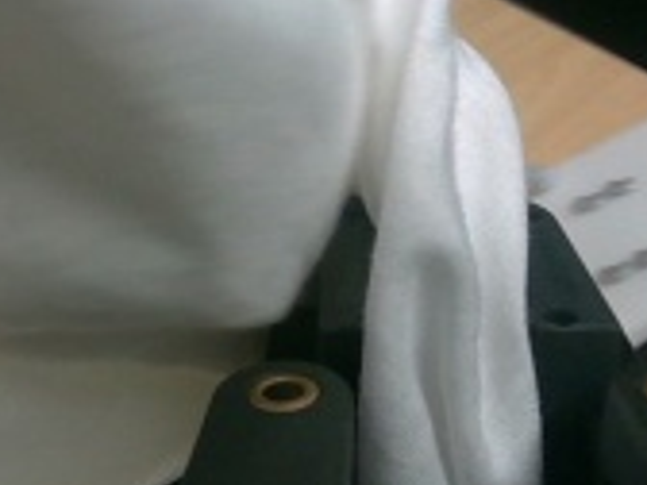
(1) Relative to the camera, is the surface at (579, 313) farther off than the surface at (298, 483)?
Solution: yes
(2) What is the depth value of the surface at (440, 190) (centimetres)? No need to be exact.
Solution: around 9 centimeters
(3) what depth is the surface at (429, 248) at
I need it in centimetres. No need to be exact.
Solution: around 8 centimeters
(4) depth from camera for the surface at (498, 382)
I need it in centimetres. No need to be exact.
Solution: around 8 centimeters
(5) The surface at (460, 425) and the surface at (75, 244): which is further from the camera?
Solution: the surface at (75, 244)
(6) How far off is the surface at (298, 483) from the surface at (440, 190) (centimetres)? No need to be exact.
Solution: around 3 centimeters
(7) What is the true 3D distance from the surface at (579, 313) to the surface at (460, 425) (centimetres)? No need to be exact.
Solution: around 2 centimeters
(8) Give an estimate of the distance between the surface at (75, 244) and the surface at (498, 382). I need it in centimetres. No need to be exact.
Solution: around 6 centimeters
